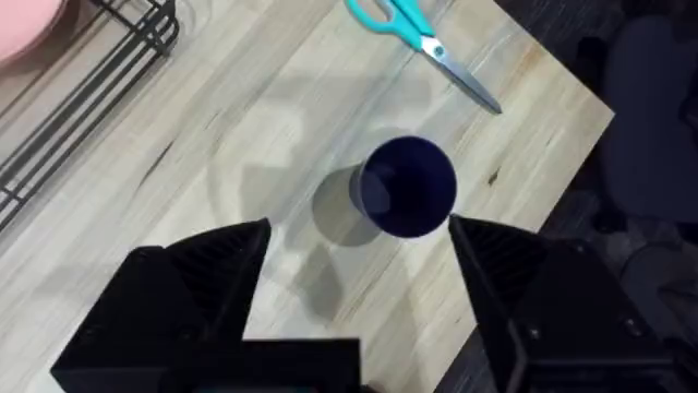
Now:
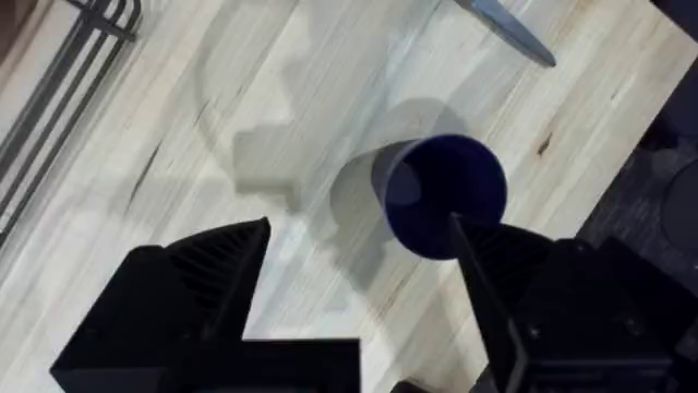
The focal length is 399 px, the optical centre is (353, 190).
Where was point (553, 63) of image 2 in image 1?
[500, 112]
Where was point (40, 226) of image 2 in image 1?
[55, 200]
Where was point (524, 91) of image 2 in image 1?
[476, 131]
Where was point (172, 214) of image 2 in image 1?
[174, 202]
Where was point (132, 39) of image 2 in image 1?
[166, 56]
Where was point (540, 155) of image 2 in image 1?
[490, 185]
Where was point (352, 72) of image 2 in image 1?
[340, 101]
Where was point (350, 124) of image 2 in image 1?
[334, 142]
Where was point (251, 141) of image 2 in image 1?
[251, 147]
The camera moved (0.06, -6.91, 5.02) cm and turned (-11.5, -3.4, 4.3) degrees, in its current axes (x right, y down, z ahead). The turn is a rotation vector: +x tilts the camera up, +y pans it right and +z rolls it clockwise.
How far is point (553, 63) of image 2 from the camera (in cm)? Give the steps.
Match in image 1: (500, 112)
Lens distortion: small
Corrected for the turn = (500, 112) rotated by (11.5, 3.4, -4.3) degrees = (528, 8)
Shift in y = 8 - 63 = -55 px
Pixels from centre = 8 - 190 = -182 px
Depth = (focal length · move down - pixels from centre · move ahead) / shift = (399 · (-6.91) - (-182) · 5.02) / (-55) = (-2757.09 - (-913.64)) / (-55) = -1843.45 / (-55) = 33.5 cm
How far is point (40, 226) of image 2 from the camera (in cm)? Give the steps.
Match in image 1: (55, 200)
Lens distortion: small
Corrected for the turn = (55, 200) rotated by (11.5, 3.4, -4.3) degrees = (86, 141)
Shift in y = 141 - 226 = -85 px
Pixels from centre = 141 - 190 = -49 px
Depth = (focal length · move down - pixels from centre · move ahead) / shift = (399 · (-6.91) - (-49) · 5.02) / (-85) = (-2757.09 - (-245.98)) / (-85) = -2511.11 / (-85) = 29.5 cm
